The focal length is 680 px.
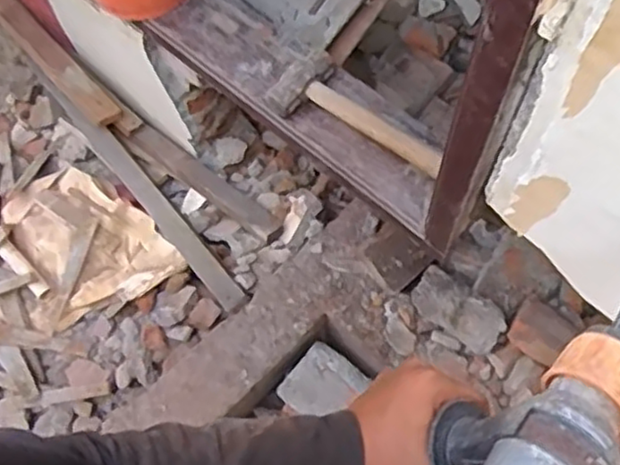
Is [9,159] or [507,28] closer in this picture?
[507,28]

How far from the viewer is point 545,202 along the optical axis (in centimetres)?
61.2

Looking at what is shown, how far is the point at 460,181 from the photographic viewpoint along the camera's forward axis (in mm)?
691

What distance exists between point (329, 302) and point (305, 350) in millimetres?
100

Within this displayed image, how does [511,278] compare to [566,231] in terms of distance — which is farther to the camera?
[511,278]

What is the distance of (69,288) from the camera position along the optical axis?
57.97 inches

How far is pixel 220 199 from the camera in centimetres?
149.7

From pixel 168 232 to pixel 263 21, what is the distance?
23.26 inches

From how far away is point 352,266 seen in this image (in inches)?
52.09

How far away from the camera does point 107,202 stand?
1486 millimetres

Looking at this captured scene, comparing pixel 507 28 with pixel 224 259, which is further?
pixel 224 259

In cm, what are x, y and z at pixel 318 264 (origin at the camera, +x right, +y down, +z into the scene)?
(1.7, 5.8, 134.4)

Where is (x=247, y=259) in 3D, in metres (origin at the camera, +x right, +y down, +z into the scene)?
(-0.126, 0.051, 1.388)

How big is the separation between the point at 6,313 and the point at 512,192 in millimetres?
1237

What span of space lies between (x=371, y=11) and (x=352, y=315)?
569 millimetres

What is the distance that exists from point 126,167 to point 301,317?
52.1 centimetres

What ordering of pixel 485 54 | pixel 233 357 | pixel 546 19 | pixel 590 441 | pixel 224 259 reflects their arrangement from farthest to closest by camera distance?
1. pixel 224 259
2. pixel 233 357
3. pixel 485 54
4. pixel 546 19
5. pixel 590 441

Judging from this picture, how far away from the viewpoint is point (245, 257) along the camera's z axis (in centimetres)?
138.8

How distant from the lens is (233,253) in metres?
1.394

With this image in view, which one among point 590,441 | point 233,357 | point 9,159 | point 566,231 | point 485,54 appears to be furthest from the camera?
point 9,159

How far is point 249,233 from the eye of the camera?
1.403 m

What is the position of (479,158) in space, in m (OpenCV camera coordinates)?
(0.161, -0.071, 0.639)

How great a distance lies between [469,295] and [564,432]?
32.56 inches
